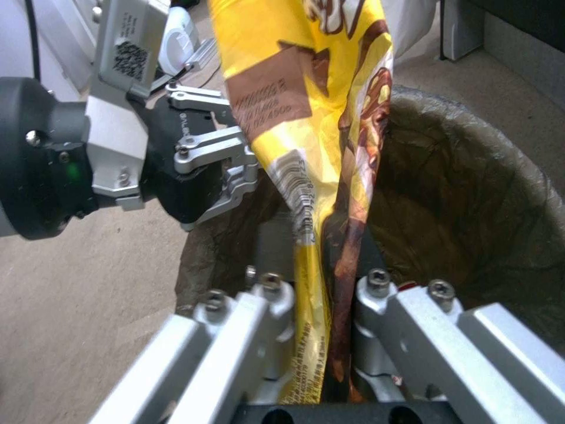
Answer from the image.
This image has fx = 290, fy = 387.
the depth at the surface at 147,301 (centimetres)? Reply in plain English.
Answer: The surface at 147,301 sits 82.7 cm from the camera.
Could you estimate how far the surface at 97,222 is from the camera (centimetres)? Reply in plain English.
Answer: The z-distance from the camera to the surface at 97,222 is 119.7 cm.
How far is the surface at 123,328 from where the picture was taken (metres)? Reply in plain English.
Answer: The surface at 123,328 lies at roughly 0.803 m from the camera.
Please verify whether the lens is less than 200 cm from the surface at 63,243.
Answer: Yes
